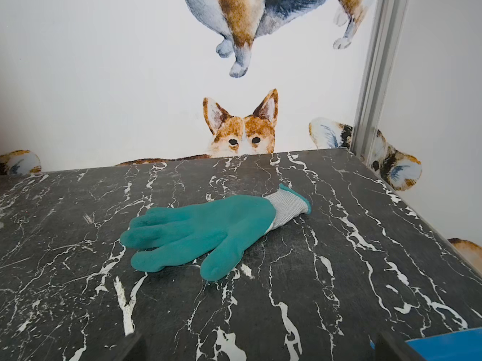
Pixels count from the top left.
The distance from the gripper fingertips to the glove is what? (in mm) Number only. 199
